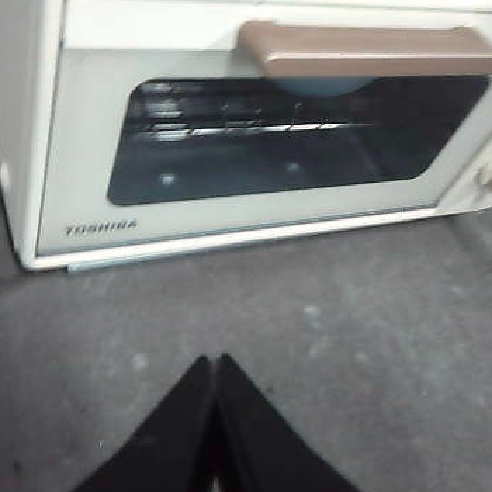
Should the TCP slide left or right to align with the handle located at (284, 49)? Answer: Right
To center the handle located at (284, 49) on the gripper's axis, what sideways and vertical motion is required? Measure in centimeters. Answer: Right by 2.7 cm, up by 4.4 cm
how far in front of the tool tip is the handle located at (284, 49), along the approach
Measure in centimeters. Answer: 16.6 cm
